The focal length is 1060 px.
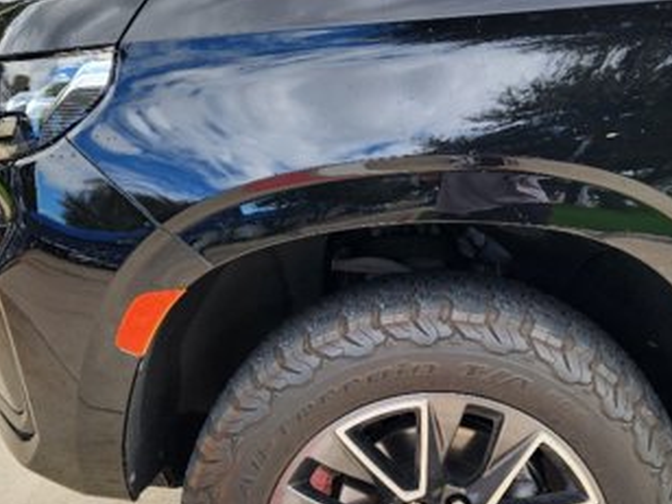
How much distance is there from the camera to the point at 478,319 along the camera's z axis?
1938 mm

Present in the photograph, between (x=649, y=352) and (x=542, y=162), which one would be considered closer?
(x=542, y=162)

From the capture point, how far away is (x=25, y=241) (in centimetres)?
206

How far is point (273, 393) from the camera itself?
1964 millimetres

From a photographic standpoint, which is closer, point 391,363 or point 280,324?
point 391,363

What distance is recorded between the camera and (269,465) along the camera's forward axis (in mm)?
1976

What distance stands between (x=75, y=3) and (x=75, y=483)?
37.2 inches

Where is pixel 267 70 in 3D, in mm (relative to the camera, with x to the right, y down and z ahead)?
(-119, -317, 1929)

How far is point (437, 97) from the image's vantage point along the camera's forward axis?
186 centimetres

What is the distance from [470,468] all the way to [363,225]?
0.52 meters

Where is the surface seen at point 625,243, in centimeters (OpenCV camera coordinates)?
(51, -2, 185)

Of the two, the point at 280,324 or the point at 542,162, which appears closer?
the point at 542,162

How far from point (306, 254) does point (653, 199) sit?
76 cm

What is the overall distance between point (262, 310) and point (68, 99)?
0.61 metres

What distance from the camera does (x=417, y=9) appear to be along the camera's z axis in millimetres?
1895

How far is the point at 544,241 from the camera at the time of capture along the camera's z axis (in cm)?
218

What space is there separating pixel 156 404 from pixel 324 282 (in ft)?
1.47

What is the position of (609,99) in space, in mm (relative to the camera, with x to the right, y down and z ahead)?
(471, -262, 1830)

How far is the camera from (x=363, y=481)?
2.00m

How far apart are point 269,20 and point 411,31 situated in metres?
0.26

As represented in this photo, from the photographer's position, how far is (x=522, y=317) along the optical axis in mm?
1950
